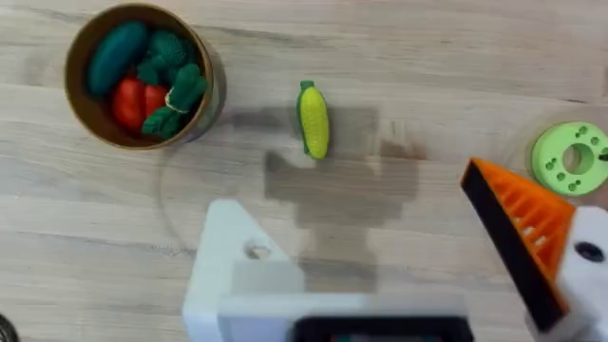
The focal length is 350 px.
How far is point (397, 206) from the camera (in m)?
0.441
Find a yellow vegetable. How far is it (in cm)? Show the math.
Pixel: (313, 119)
Edges: (308, 81), (318, 157)
Apparent size = √((318 − 308)² + (157 − 81)²) = 77 px
True size ≈ 9.3 cm
Depth = focal length × true size ÷ apparent size = 350 × 9.3 ÷ 77 = 42.3 cm
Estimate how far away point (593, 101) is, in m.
0.449
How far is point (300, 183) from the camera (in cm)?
44.0
